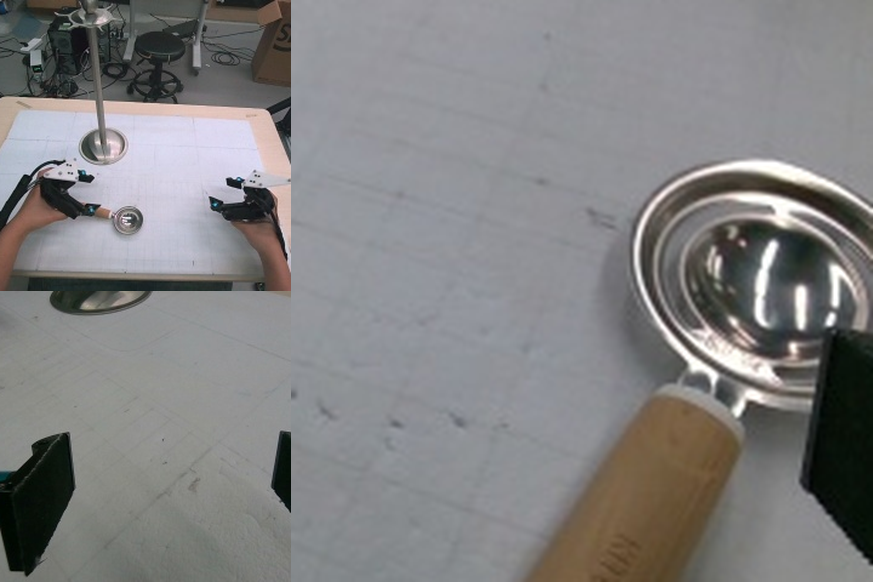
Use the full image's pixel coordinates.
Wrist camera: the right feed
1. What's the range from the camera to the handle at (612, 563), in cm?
13.3 centimeters.
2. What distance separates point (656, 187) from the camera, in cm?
21.9 centimeters.
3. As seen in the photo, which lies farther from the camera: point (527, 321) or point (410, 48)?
Point (410, 48).
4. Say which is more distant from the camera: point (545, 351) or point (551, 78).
Point (551, 78).
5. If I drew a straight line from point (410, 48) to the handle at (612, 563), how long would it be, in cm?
18.1 centimeters.
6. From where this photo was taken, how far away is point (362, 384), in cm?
16.4 centimeters.
